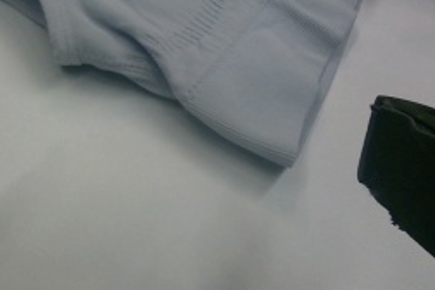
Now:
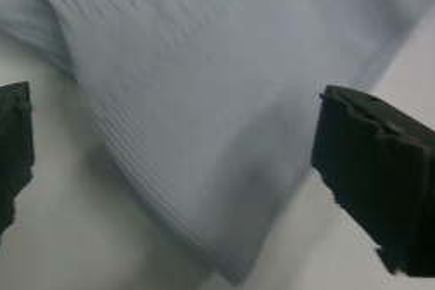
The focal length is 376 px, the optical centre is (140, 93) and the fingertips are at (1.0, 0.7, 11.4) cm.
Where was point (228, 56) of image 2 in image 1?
[245, 65]
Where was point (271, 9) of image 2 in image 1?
[259, 43]
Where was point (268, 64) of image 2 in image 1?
[268, 68]
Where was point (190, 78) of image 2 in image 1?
[230, 75]
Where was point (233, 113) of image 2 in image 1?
[259, 90]
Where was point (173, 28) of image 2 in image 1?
[211, 54]
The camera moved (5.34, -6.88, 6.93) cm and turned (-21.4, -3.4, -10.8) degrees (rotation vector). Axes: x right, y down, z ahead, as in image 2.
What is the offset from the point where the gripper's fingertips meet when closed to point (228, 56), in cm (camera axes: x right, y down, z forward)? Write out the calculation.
In image 1: (245, 65)
Lens distortion: small
With the camera's turn undone = (245, 65) rotated by (21.4, 3.4, 10.8) degrees = (299, -63)
Shift in y = -63 - 56 = -119 px
Pixels from centre = -63 - 93 = -156 px
Depth = (focal length * move down - pixels from centre * move ahead) / shift = (376 * (-6.88) - (-156) * 6.93) / (-119) = (-2586.88 - (-1081.08)) / (-119) = -1505.8 / (-119) = 12.7 cm
Right of the camera = (x - centre x) * depth / focal length = (228 - 140) * 12.7 / 376 = 3.0 cm
Down from the camera = (y - centre y) * depth / focal length = (56 - 93) * 12.7 / 376 = -1.2 cm
From the fingertips = (right, down, depth) - fingertips = (3.0, -1.2, 12.7) - (1.0, 0.7, 11.4) = (2.0, -1.9, 1.3) cm
Is that point where the fingertips would close? no
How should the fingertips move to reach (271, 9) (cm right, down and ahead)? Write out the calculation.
In image 1: (259, 43)
Lens distortion: small
With the camera's turn undone = (259, 43) rotated by (21.4, 3.4, 10.8) degrees = (323, -87)
Shift in y = -87 - 9 = -96 px
Pixels from centre = -87 - 93 = -180 px
Depth = (focal length * move down - pixels from centre * move ahead) / shift = (376 * (-6.88) - (-180) * 6.93) / (-96) = (-2586.88 - (-1247.4)) / (-96) = -1339.48 / (-96) = 14.0 cm
Right of the camera = (x - centre x) * depth / focal length = (271 - 140) * 14.0 / 376 = 4.9 cm
Down from the camera = (y - centre y) * depth / focal length = (9 - 93) * 14.0 / 376 = -3.1 cm
From the fingertips = (right, down, depth) - fingertips = (4.9, -3.1, 14.0) - (1.0, 0.7, 11.4) = (3.9, -3.8, 2.6) cm
Is that point where the fingertips would close? no
